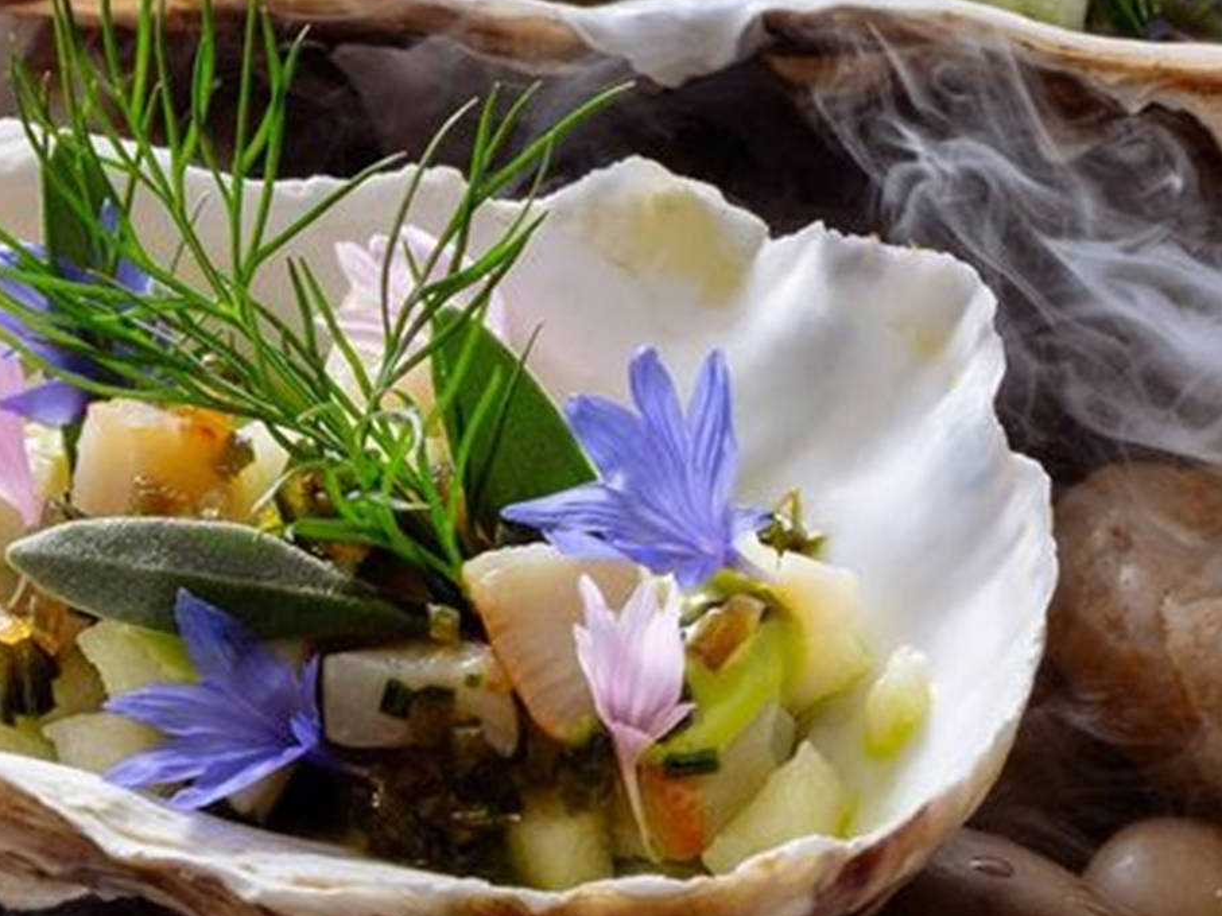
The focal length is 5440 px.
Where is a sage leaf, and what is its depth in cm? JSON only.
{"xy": [208, 571], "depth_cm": 35.4}
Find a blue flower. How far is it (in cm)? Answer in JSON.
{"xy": [652, 476], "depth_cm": 35.5}
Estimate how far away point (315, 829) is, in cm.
35.5
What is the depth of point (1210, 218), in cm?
40.5
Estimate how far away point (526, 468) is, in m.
0.362
